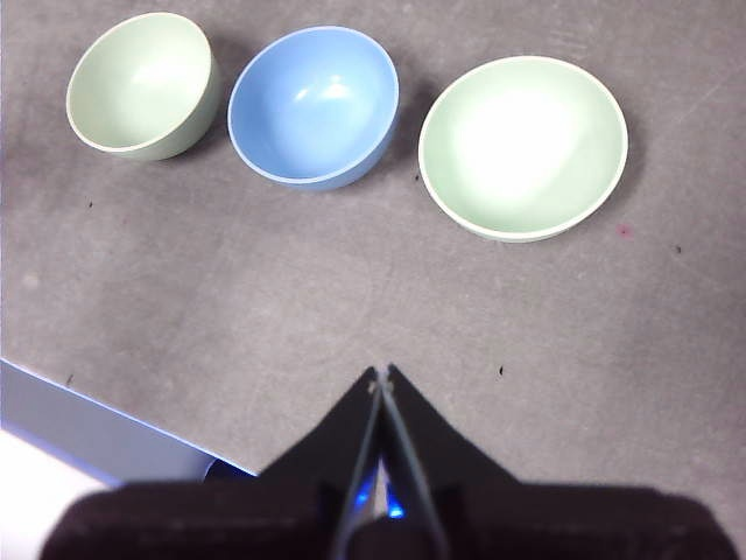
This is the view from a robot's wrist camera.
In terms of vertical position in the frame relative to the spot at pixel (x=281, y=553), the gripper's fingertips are further up.
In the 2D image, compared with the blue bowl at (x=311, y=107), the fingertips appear lower.
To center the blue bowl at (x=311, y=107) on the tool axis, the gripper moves 6 cm to the left and 4 cm up.
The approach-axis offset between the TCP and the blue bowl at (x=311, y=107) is 37 cm.
